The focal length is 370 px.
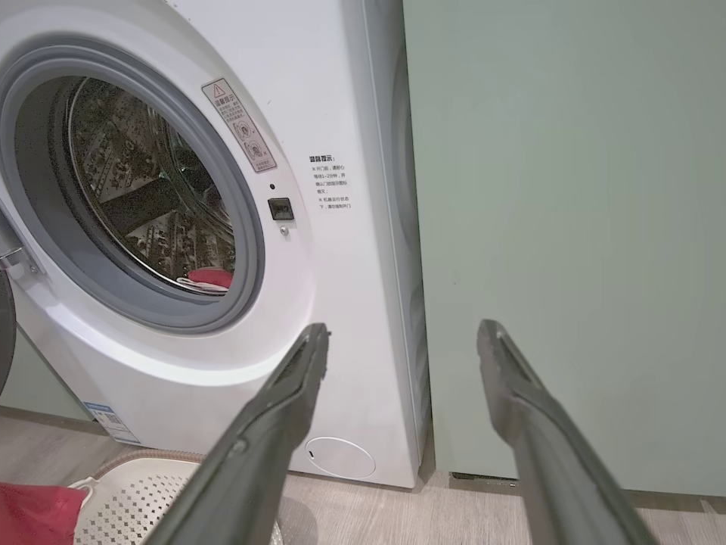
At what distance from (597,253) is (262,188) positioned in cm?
31.2

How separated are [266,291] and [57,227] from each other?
0.31 metres

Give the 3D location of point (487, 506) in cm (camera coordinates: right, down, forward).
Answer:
(19.3, 36.3, 54.3)

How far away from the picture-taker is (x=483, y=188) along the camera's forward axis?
290mm

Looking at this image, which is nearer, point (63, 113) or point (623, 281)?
point (623, 281)

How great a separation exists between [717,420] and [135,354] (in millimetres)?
756

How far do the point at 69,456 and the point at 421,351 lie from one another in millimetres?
801

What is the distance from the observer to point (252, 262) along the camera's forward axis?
418mm

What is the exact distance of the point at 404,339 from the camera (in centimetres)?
40.8

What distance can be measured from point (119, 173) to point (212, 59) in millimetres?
420

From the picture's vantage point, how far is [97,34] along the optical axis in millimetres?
327

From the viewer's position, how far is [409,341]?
41.2cm

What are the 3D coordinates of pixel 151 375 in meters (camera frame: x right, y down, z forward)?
(-0.309, 0.153, 0.564)

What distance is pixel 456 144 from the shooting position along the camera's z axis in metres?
0.28

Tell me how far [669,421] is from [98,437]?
1012mm

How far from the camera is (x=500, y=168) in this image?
27.8 centimetres

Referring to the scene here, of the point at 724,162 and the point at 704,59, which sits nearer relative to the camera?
the point at 704,59

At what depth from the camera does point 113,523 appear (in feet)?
1.79

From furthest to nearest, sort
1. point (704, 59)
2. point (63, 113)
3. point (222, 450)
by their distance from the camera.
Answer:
point (63, 113)
point (704, 59)
point (222, 450)

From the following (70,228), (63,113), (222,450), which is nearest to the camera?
(222,450)

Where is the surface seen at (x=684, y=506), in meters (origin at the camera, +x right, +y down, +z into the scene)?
(0.481, 0.352, 0.481)

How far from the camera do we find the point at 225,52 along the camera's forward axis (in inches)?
11.32
